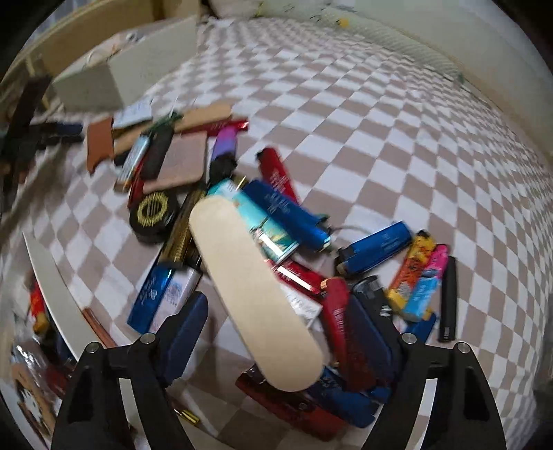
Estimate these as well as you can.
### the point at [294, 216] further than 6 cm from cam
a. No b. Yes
b

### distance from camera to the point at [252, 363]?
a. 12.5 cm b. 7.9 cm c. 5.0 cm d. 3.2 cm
a

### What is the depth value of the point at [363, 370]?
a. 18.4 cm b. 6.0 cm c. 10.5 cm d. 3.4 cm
c

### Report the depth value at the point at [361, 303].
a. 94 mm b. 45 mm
a

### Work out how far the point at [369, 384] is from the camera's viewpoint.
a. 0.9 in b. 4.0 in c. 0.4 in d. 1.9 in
b

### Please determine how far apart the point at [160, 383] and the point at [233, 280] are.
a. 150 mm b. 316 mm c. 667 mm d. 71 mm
d

